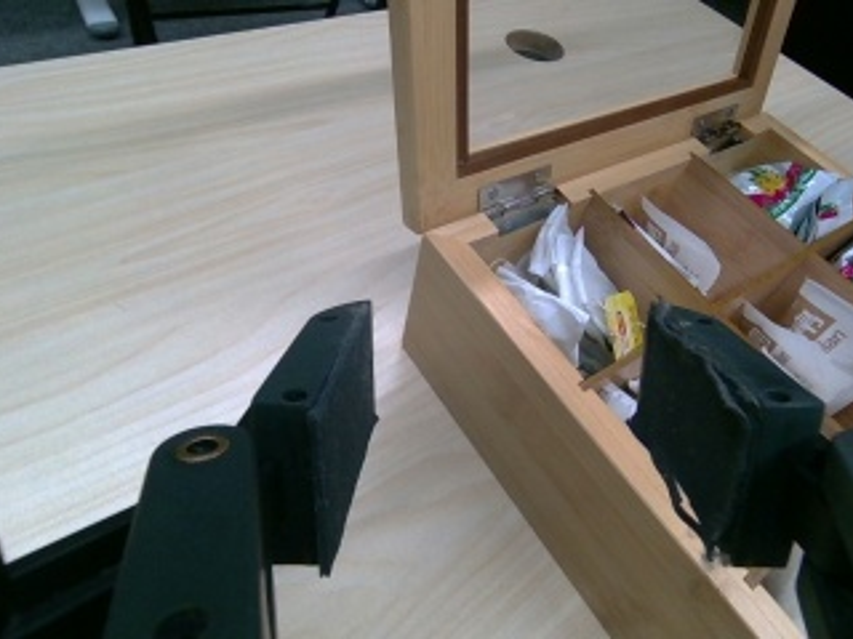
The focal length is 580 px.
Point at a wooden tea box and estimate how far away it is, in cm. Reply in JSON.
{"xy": [603, 89], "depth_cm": 44.6}
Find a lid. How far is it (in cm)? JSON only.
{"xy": [550, 86], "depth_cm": 43.7}
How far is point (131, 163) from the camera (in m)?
0.309
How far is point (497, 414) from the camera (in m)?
0.218
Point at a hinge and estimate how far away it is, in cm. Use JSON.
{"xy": [518, 198], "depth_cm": 23.4}
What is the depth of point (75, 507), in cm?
20.4
